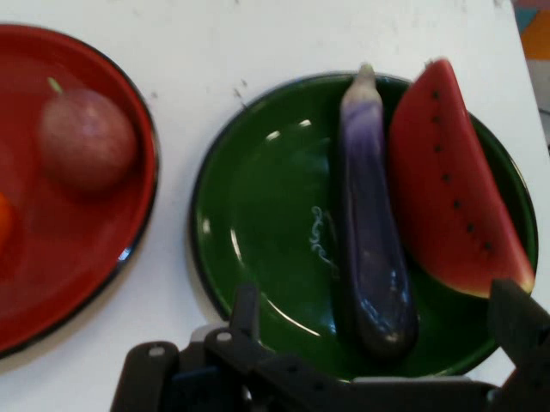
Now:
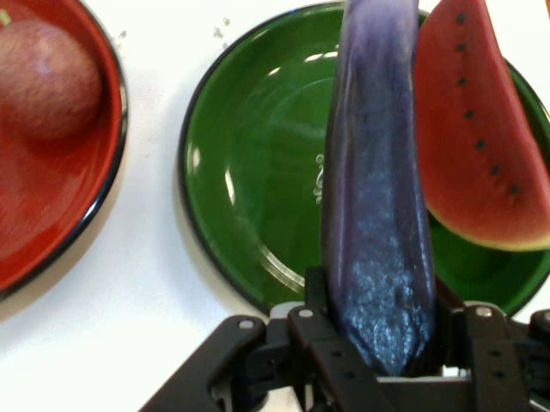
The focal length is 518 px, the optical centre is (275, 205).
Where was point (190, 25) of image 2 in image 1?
[212, 89]
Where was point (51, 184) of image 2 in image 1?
[90, 230]
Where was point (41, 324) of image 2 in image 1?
[80, 357]
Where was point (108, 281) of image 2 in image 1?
[139, 317]
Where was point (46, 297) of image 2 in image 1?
[84, 332]
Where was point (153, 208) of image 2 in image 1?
[179, 251]
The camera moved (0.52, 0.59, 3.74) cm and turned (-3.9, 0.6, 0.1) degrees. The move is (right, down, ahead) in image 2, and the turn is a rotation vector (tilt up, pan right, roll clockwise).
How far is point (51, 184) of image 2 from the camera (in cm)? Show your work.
Same point in image 1: (90, 230)
Lens distortion: small
Without the rotation = (90, 230) rotated by (3.9, -0.6, -0.1) degrees = (84, 195)
Disparity in x = 84 - 51 = 33 px
Pixels from centre = 84 - 275 = -191 px
Depth = (focal length × move right - pixels from centre × move ahead) / disparity = (518 × 0.52 - (-191) × 3.74) / 33 = (269.36 - (-714.34)) / 33 = 983.7 / 33 = 29.8 cm
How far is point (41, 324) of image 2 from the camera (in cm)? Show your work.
Same point in image 1: (80, 357)
Lens distortion: small
Without the rotation = (80, 357) rotated by (3.9, -0.6, -0.1) degrees = (77, 320)
Disparity in x = 77 - 41 = 36 px
Pixels from centre = 77 - 275 = -198 px
Depth = (focal length × move right - pixels from centre × move ahead) / disparity = (518 × 0.52 - (-198) × 3.74) / 36 = (269.36 - (-740.52)) / 36 = 1009.88 / 36 = 28.1 cm
